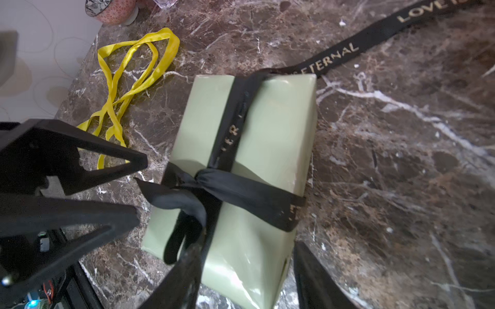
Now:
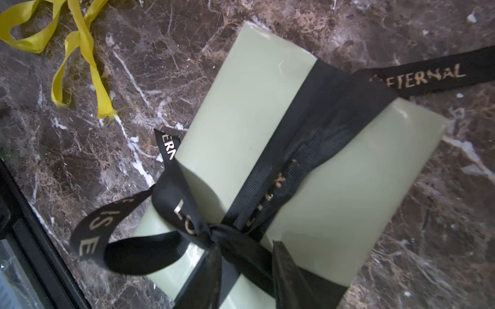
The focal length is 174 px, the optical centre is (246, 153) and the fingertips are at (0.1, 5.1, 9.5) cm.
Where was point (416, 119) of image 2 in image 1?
[293, 81]
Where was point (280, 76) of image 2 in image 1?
[217, 92]
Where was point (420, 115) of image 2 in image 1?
[295, 78]
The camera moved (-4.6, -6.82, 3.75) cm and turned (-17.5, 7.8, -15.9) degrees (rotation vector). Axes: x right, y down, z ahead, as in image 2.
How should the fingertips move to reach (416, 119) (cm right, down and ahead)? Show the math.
Match in image 1: (293, 81)
Lens distortion: small
With the camera's turn undone = (293, 81) rotated by (17.5, -7.8, 15.9) degrees = (303, 29)
Shift in x = 303 - 416 = -113 px
Pixels from centre = 303 - 246 = 57 px
Depth = (focal length * move right - pixels from centre * move ahead) / shift = (174 * (-4.6) - 57 * 3.75) / (-113) = (-800.4 - 213.75) / (-113) = -1014.15 / (-113) = 9.0 cm
Right of the camera ~ 8.9 cm
Down from the camera ~ -1.6 cm
From the fingertips = (right, down, depth) - fingertips = (8.9, -1.6, 9.0) - (0.1, 5.1, 9.5) = (8.8, -6.7, -0.5) cm
Between the fingers? no
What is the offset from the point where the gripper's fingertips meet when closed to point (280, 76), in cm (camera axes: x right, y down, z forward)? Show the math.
Match in image 1: (217, 92)
Lens distortion: small
With the camera's turn undone = (217, 92) rotated by (17.5, -7.8, 15.9) degrees = (215, 9)
Shift in y = 9 - 76 = -67 px
Pixels from centre = 9 - 153 = -144 px
Depth = (focal length * move down - pixels from centre * move ahead) / shift = (174 * (-6.82) - (-144) * 3.75) / (-67) = (-1186.68 - (-540)) / (-67) = -646.68 / (-67) = 9.7 cm
Right of the camera ~ 1.9 cm
Down from the camera ~ -4.0 cm
From the fingertips = (right, down, depth) - fingertips = (1.9, -4.0, 9.7) - (0.1, 5.1, 9.5) = (1.8, -9.1, 0.2) cm
Between the fingers? no
